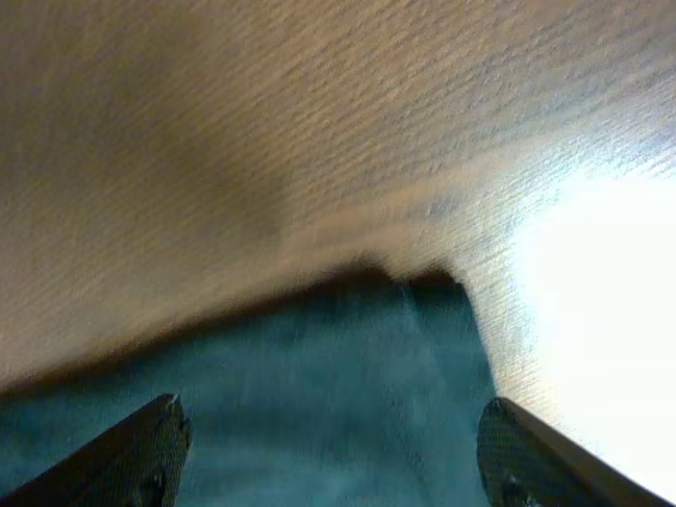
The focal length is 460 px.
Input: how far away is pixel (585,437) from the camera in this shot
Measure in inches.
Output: 7.2 in.
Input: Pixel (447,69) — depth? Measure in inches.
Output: 5.5 in.
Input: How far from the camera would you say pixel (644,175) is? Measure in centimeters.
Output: 14.8 cm.
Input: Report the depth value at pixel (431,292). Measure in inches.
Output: 6.4 in.
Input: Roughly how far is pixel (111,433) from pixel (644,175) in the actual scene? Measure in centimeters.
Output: 16.5 cm.
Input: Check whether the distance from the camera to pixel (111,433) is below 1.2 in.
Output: No.
